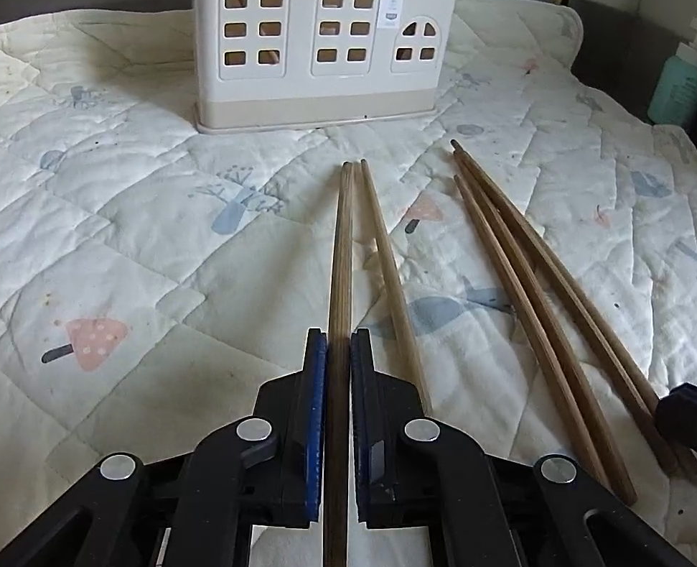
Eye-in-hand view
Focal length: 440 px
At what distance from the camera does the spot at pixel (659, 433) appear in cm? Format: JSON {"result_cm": 14.4}
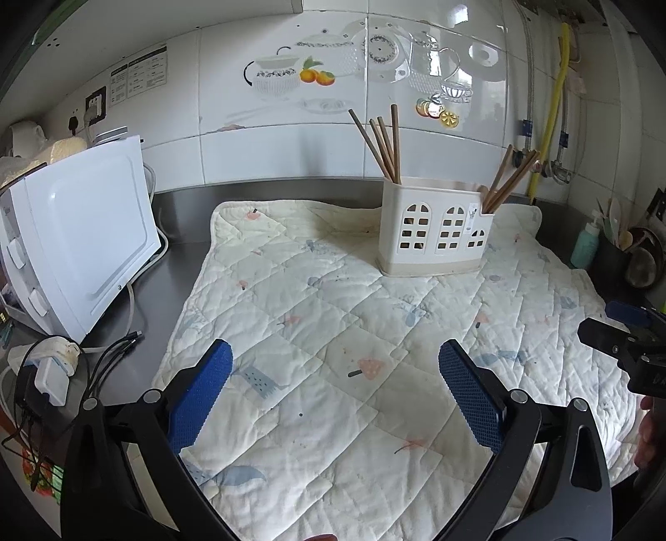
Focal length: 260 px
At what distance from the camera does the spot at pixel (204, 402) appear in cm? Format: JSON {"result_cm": 7.7}
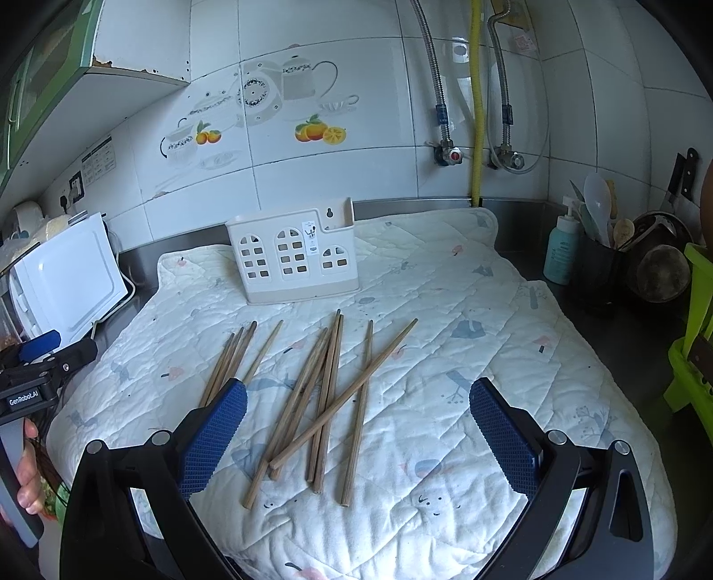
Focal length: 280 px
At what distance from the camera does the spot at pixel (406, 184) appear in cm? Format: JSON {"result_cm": 51.6}
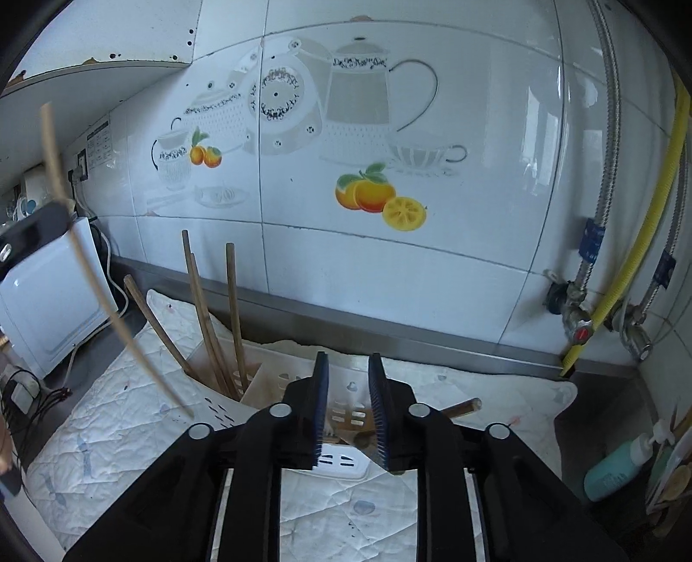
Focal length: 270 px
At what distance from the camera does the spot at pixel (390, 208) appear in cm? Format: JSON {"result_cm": 27.1}
